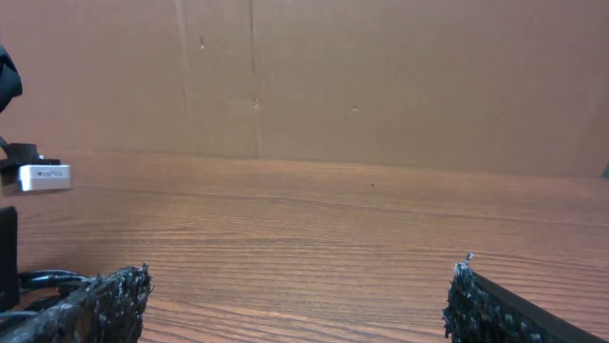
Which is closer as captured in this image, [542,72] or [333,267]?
[333,267]

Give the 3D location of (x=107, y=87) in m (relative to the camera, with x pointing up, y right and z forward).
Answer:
(0.173, -0.406, 0.639)

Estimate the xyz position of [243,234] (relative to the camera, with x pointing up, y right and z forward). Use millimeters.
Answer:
(-88, -79, 418)

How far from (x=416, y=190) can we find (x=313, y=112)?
23.8 cm

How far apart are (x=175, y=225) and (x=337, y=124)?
343 mm

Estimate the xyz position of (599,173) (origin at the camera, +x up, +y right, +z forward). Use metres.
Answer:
(-0.007, 0.554, 0.571)

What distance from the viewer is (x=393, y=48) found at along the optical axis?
536mm

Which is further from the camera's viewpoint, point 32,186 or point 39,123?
point 39,123

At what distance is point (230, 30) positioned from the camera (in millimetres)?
561

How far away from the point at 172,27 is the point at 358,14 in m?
0.34

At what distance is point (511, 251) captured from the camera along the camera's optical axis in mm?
385

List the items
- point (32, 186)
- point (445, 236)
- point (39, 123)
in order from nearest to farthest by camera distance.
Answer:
1. point (32, 186)
2. point (445, 236)
3. point (39, 123)

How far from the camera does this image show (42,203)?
1.605 feet

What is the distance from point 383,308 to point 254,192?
0.28 metres

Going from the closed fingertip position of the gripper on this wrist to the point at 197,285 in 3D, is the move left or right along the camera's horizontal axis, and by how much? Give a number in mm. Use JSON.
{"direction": "left", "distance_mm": 114}

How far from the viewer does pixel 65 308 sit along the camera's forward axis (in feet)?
0.21

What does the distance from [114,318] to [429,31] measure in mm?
579

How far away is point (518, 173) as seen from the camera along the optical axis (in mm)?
587

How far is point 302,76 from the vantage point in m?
0.58

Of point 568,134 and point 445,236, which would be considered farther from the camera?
point 568,134

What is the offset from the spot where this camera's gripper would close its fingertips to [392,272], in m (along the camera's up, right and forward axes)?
(-0.082, 0.105, 0.260)

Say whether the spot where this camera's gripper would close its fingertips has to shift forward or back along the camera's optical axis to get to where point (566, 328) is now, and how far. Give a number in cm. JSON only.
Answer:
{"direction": "back", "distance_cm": 3.4}

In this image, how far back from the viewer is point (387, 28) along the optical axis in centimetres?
52.5

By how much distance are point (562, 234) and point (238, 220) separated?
1.469 ft

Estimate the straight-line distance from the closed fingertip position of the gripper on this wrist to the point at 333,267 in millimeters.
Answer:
282

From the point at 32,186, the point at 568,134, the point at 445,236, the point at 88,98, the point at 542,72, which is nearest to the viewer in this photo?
the point at 32,186

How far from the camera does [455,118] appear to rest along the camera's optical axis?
0.57 meters
